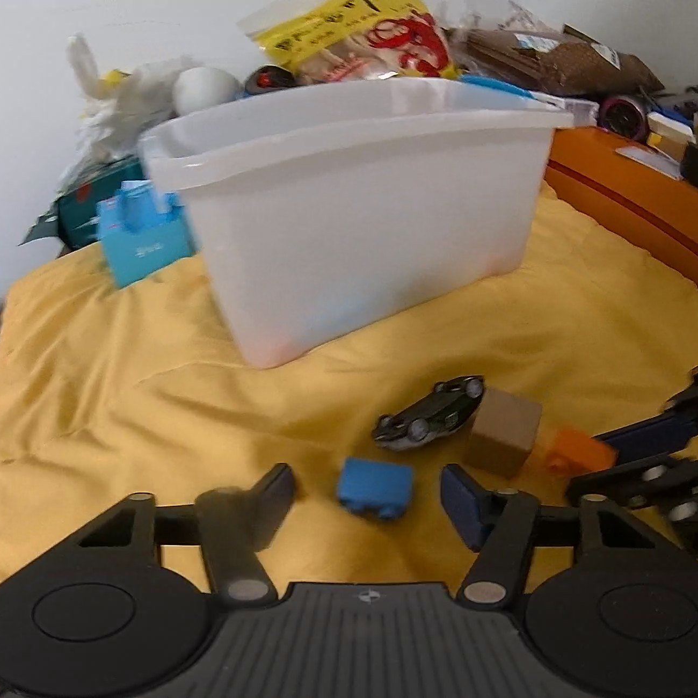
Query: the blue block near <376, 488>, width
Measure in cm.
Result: 3.3 cm
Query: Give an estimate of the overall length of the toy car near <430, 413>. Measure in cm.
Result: 6.2 cm
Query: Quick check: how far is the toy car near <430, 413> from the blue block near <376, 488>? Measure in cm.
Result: 4.9 cm
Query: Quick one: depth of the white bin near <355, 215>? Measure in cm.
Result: 19.5 cm
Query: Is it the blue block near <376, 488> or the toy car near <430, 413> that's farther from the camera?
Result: the toy car
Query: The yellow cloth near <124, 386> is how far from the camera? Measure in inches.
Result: 9.1 in
